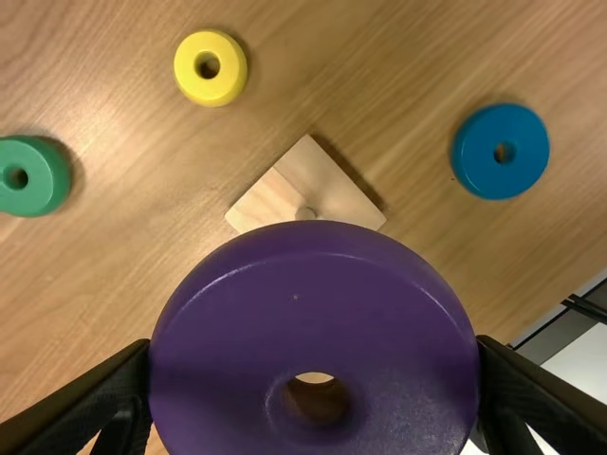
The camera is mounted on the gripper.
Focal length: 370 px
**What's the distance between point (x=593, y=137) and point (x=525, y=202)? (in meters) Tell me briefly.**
About 0.067 m, straight-line.

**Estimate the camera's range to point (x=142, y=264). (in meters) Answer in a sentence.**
Point (x=142, y=264) sits about 0.291 m away.

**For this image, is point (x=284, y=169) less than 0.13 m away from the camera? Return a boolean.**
False

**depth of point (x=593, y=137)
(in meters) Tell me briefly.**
Somewhere near 0.275 m.

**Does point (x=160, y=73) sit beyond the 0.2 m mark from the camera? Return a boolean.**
True

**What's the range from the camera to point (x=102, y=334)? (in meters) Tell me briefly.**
Depth: 0.304 m.

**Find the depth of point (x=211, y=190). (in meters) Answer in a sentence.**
It's 0.279 m away.

